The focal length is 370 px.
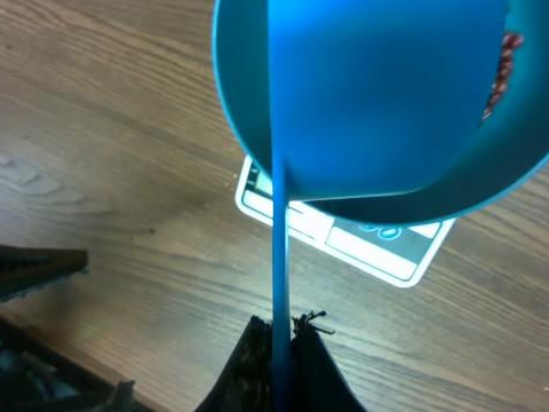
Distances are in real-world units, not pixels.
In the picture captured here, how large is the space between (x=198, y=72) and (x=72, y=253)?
176 millimetres

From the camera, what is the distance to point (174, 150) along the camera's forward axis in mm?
325

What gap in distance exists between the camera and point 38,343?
45.0cm

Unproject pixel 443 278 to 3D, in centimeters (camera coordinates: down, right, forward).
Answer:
(5.4, 12.6, 27.0)

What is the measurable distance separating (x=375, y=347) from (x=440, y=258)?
9.4 cm

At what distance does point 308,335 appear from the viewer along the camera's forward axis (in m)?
0.080

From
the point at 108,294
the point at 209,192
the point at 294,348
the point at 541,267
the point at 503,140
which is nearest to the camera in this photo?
the point at 294,348

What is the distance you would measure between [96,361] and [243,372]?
0.438 m

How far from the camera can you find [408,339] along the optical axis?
0.953ft

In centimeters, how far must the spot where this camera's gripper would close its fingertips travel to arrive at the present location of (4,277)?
14.5

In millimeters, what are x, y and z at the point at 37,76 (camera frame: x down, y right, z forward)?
(-123, -225, 359)

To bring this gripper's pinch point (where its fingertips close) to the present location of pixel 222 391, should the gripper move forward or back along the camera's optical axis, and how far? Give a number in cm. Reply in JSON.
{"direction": "back", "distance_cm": 3.5}

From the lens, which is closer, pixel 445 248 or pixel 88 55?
pixel 445 248

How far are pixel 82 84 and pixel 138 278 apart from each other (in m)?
0.190

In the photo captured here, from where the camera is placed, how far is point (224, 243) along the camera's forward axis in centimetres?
32.9

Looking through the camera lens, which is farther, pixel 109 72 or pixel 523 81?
pixel 109 72

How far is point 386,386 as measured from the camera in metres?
0.307

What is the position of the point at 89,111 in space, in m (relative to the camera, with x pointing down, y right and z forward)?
(-0.087, -0.170, 0.347)

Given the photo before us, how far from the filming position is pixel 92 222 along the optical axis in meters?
0.380

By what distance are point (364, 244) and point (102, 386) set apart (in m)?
0.350

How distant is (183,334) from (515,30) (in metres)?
0.359

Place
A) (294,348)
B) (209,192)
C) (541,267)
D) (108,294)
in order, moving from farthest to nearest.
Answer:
(108,294), (209,192), (541,267), (294,348)

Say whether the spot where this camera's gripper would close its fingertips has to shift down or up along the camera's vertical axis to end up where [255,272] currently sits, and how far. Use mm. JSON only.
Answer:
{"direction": "down", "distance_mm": 24}

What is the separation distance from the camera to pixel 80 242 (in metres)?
0.392

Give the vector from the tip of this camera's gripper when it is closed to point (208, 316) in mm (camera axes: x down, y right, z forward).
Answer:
(70, -66, 259)

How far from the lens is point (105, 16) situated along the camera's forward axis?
0.318m

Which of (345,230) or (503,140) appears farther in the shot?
(345,230)
